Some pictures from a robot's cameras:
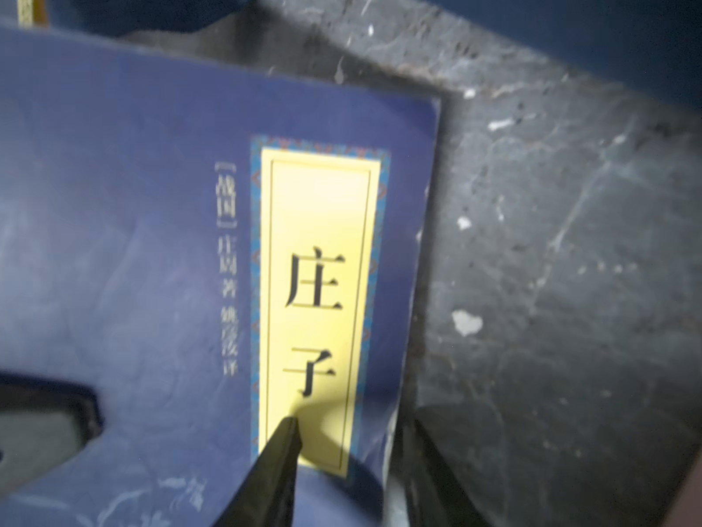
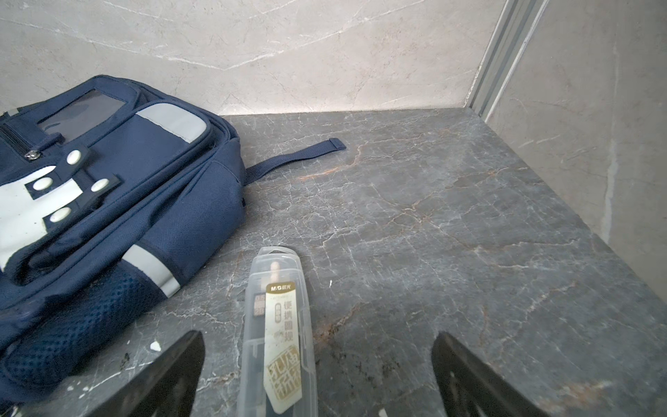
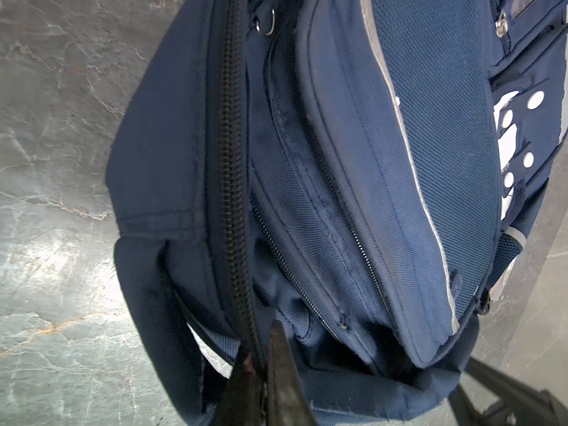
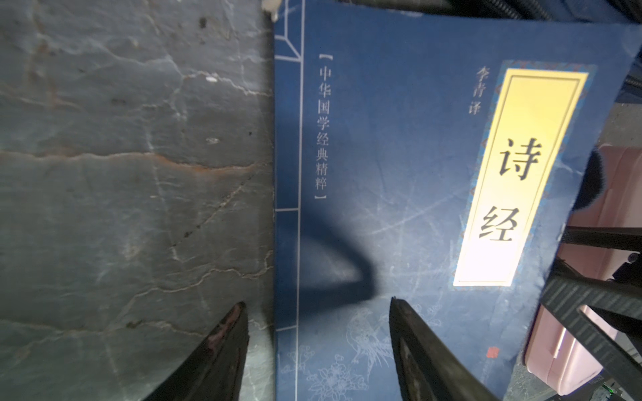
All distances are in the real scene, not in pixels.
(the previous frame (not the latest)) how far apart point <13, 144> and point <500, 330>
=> roughly 794 mm
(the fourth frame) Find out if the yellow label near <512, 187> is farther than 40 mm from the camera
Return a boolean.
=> true
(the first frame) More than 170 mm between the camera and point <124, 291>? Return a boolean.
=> false
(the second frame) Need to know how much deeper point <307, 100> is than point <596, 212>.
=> roughly 146 mm
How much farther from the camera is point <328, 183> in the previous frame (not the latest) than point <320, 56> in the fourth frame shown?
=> 29 mm
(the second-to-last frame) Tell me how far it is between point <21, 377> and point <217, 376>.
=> roughly 124 mm
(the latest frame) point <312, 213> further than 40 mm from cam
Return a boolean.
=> true
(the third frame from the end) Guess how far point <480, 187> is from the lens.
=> roughly 270 mm
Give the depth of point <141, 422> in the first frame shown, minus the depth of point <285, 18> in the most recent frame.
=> 21 mm
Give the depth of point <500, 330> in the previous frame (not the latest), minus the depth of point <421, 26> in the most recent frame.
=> 486 mm
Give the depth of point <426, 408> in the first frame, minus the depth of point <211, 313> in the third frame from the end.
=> -89 mm
